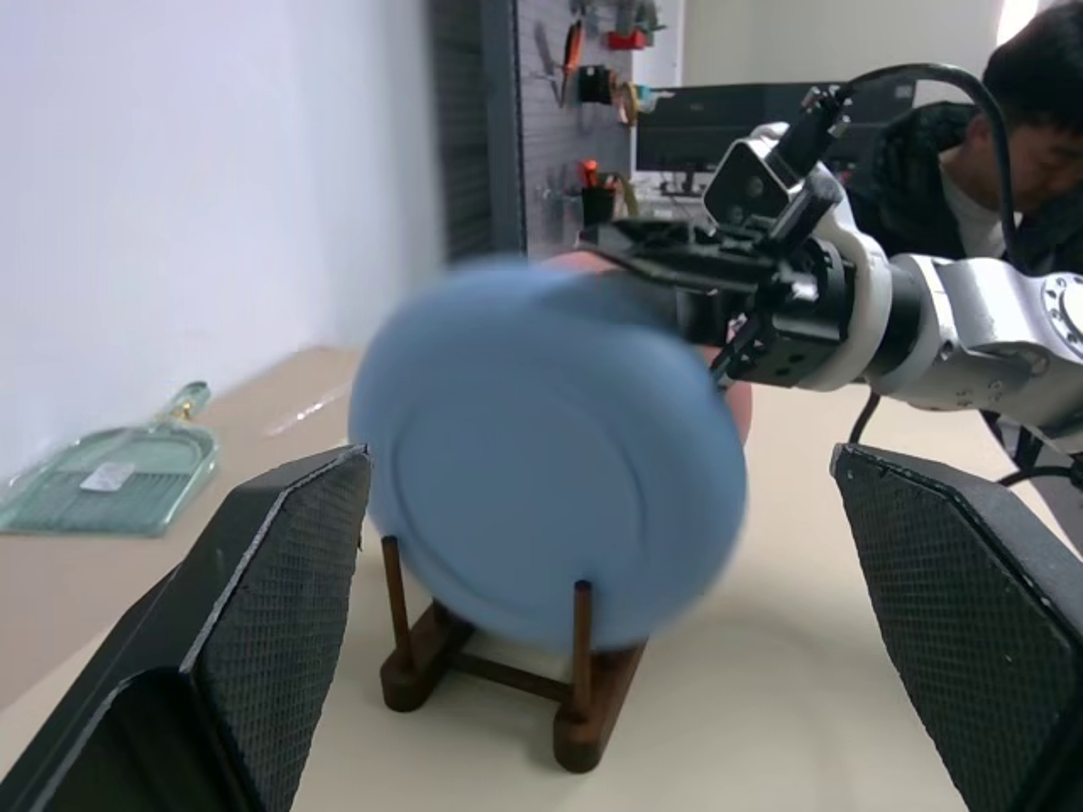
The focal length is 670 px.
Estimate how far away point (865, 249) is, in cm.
26.0
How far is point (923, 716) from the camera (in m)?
0.079
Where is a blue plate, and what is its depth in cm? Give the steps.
Position in the image: (554, 444)
Endpoints: (418, 298), (679, 613)
Size in the image = √((679 - 418)² + (613 - 298)²) = 409 px
Real size ≈ 17.4 cm
Distance from the camera = focal length · real size / size in the image = 670 · 17.4 / 409 = 28.5 cm
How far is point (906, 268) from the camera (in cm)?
27.8
